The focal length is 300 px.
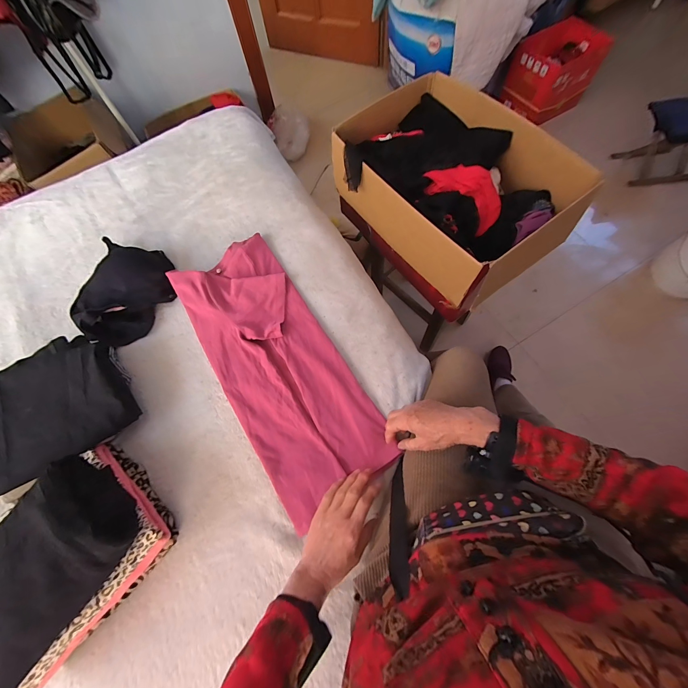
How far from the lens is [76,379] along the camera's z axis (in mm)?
494

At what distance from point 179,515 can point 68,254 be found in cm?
61.9

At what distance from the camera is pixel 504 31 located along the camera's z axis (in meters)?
1.174

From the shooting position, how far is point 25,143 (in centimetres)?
105.9

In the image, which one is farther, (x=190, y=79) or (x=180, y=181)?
(x=190, y=79)

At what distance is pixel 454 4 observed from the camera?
45.69 inches

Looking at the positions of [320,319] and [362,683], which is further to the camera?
[320,319]

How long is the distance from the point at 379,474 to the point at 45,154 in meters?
1.615

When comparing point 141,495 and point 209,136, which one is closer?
point 141,495

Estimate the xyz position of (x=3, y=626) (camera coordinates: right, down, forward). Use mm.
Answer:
(-397, 330, 346)

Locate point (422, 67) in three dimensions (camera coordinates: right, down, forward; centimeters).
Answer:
(34.8, -122.7, 131.1)

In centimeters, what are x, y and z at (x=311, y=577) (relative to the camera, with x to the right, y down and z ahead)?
(-4.3, 31.0, 39.3)

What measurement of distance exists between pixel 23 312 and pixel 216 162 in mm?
535

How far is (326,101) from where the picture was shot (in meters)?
2.016

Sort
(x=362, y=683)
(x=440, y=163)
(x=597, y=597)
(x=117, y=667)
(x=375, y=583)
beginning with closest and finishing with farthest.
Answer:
(x=597, y=597) → (x=362, y=683) → (x=375, y=583) → (x=117, y=667) → (x=440, y=163)

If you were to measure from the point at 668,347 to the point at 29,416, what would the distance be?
187.2 cm

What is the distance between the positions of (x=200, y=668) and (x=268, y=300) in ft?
1.884

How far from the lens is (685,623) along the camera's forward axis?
0.179 meters

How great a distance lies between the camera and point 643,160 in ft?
4.426

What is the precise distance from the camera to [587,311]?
1239 millimetres

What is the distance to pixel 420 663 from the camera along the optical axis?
210mm

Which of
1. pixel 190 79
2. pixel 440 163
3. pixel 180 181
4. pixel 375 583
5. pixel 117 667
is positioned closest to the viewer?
pixel 375 583

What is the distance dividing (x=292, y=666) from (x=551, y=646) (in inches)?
10.81
